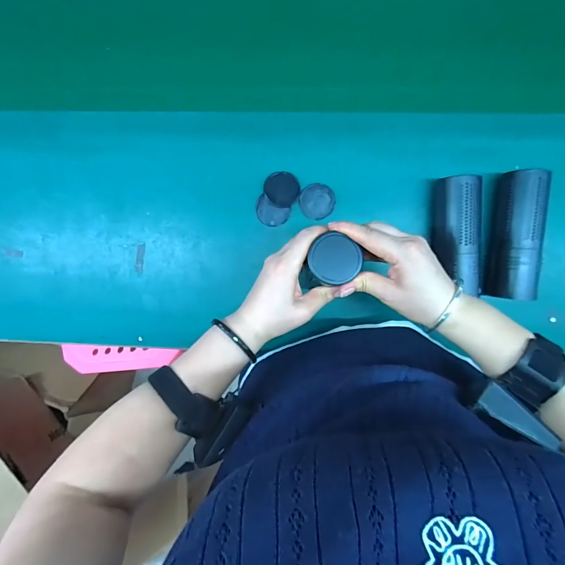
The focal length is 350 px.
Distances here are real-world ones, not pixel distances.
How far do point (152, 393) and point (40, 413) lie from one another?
33.97 inches

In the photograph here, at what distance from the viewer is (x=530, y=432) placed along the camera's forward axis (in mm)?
272

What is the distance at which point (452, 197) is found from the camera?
44.4 cm

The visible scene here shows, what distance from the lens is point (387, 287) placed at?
0.331m

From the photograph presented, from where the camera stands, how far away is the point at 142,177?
0.510 metres

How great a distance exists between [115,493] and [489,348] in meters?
0.326

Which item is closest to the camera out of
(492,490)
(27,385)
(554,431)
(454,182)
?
(492,490)

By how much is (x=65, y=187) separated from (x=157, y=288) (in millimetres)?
202

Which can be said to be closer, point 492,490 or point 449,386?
point 492,490

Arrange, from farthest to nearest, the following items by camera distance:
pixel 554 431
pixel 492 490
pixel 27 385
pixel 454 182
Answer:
pixel 27 385 > pixel 454 182 > pixel 554 431 > pixel 492 490

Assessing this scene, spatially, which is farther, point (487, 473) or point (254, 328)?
point (254, 328)

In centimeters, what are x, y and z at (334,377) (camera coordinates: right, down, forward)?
(4.5, 8.3, 30.3)

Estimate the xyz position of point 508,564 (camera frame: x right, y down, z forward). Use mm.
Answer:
(87, 109, 134)

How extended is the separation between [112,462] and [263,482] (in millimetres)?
169

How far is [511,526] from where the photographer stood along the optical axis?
0.140 m

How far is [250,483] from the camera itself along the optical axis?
0.161 metres

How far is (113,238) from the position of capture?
1.725 feet

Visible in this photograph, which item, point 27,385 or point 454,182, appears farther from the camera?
point 27,385

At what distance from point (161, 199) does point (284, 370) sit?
313mm

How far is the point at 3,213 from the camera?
1.756 feet

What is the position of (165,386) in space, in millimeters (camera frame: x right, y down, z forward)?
(-105, 93, 311)

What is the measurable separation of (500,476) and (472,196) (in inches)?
14.82

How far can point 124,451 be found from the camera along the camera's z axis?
0.273m
